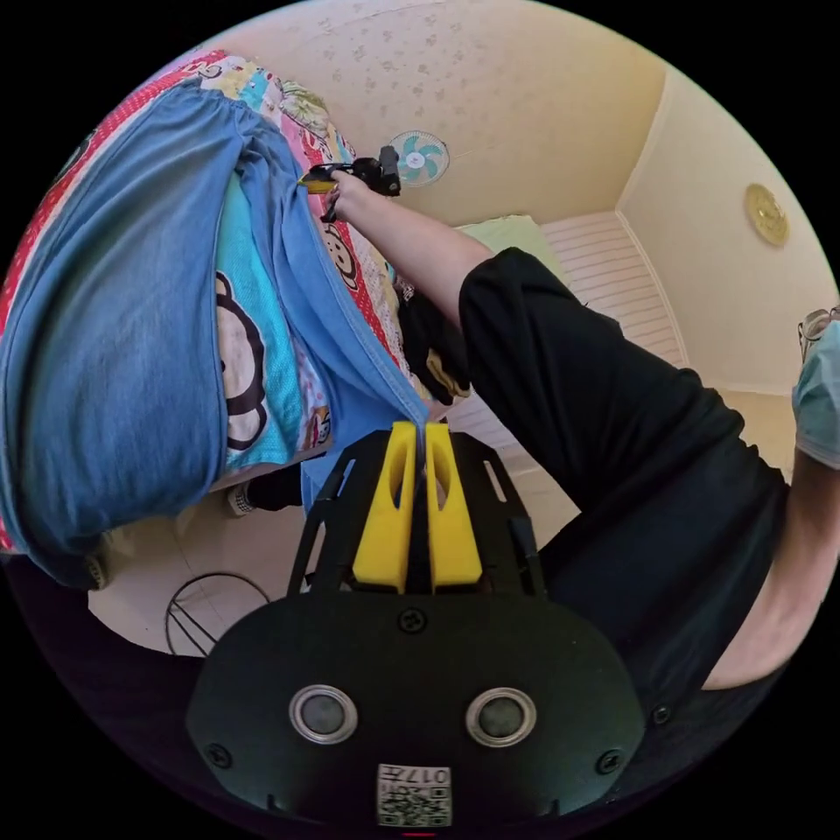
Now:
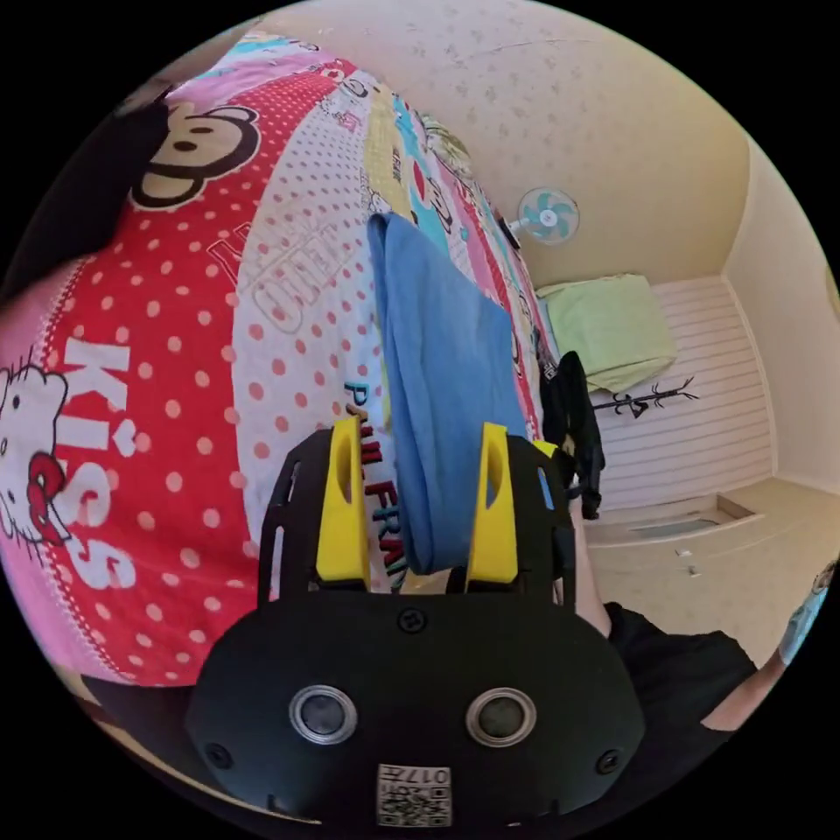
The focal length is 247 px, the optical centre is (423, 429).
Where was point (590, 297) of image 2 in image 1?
[471, 240]
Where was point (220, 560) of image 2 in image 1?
moved
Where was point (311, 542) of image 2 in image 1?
on the gripper
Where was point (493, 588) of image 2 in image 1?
on the gripper
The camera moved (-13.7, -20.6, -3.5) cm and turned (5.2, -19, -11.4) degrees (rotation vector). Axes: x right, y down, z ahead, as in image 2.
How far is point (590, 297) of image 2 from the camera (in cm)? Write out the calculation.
Match in image 1: (471, 240)
Lens distortion: too large to triangulate
Estimated depth ≈ 166.9 cm
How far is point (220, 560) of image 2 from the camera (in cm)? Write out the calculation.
Match in image 1: it moved, so can't triangulate
Estimated depth ≈ 7.4 cm
